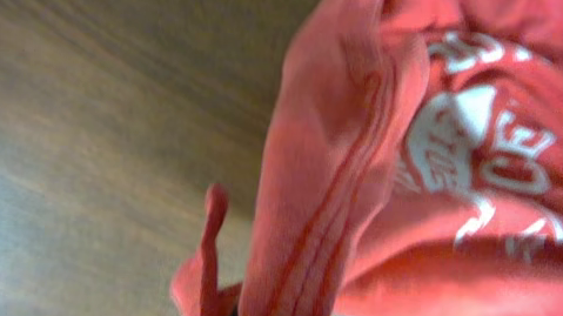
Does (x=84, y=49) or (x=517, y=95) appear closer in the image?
(x=84, y=49)

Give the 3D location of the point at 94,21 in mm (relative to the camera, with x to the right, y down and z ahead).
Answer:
(-129, -94, 261)

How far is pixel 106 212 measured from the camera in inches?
10.57

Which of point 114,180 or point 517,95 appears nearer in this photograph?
point 114,180

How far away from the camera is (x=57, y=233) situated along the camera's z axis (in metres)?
0.263

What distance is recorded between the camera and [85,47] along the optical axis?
0.261 m

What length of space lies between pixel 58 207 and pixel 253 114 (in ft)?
0.503

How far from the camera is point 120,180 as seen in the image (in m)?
0.269

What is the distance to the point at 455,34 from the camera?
29.5cm

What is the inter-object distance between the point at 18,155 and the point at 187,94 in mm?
123

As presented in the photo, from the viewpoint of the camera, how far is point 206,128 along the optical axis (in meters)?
0.279

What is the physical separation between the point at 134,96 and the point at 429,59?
0.712 ft

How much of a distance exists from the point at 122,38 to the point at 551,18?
1.073ft

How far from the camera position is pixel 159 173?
0.274 meters

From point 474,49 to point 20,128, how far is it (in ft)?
1.088

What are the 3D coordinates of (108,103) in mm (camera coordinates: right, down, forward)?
(-121, -38, 265)

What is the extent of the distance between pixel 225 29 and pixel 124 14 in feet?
0.231

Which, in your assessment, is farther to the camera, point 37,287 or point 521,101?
point 521,101

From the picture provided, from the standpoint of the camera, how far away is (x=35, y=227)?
0.260 metres

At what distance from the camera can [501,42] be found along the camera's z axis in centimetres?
29.8

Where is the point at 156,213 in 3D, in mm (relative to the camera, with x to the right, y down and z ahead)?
(-91, 40, 275)
